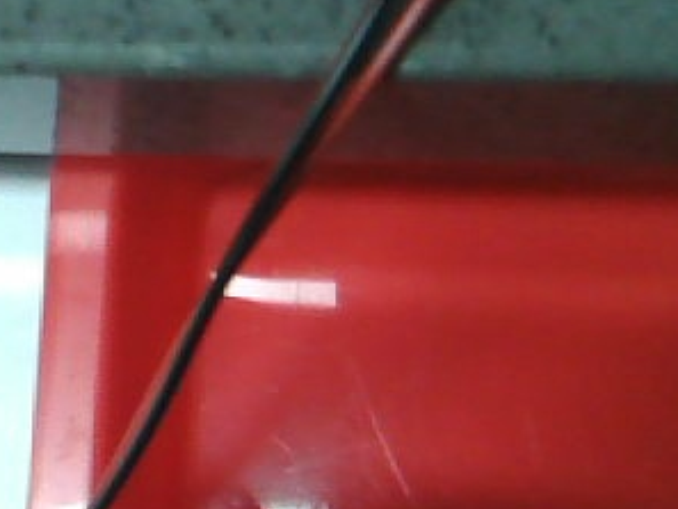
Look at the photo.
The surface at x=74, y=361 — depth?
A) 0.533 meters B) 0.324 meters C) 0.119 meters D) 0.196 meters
D
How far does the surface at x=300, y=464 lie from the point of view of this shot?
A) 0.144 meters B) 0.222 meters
B
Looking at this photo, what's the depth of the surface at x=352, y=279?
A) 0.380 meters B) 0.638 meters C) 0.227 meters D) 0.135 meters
C
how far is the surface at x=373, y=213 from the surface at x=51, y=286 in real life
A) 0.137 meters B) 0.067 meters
B
